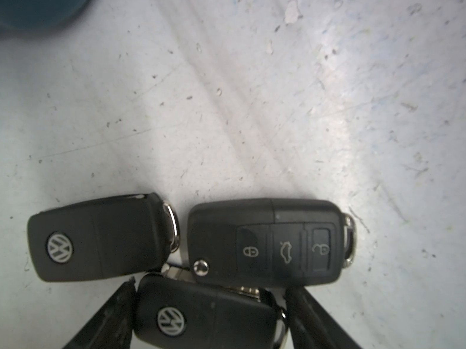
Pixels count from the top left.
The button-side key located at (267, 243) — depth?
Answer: The button-side key located at (267, 243) sits about 7.7 centimeters away.
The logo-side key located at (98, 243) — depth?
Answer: The logo-side key located at (98, 243) sits about 8.3 centimeters away.
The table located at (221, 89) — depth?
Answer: The table located at (221, 89) sits about 8.8 centimeters away.
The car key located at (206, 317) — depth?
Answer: The car key located at (206, 317) sits about 8.1 centimeters away.
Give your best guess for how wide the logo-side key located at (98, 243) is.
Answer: I'd say 3.2 centimeters.
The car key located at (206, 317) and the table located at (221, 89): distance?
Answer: ~9.0 centimeters
